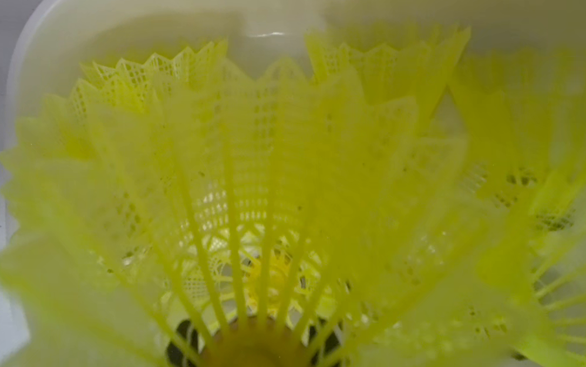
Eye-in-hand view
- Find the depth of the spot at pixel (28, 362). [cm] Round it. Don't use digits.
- eight centimetres
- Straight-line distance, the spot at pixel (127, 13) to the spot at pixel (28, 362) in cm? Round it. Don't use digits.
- twelve centimetres
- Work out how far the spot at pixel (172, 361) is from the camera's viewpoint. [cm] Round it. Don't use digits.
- nine centimetres
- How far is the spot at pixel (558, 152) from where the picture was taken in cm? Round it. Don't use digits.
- fifteen centimetres
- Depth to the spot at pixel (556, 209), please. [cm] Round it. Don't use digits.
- fifteen centimetres
